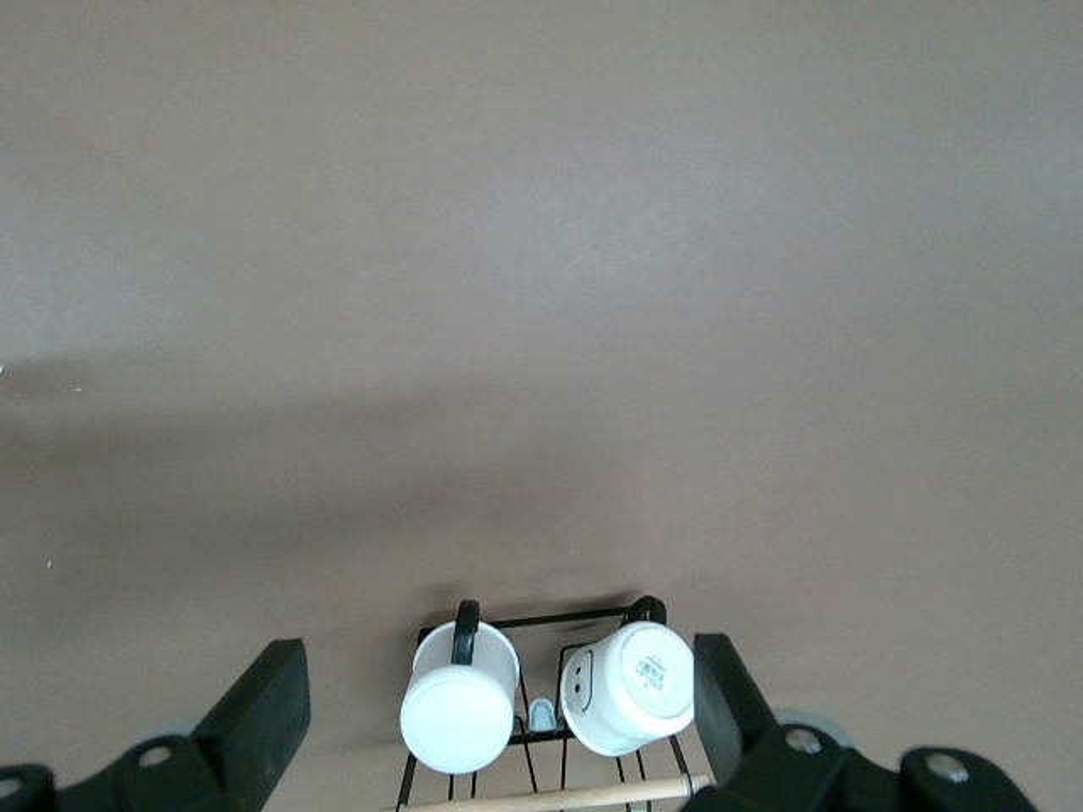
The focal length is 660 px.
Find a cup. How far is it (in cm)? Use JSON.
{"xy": [457, 718], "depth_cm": 48.1}
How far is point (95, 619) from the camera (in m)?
0.618
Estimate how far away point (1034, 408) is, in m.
0.628
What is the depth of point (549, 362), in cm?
60.1
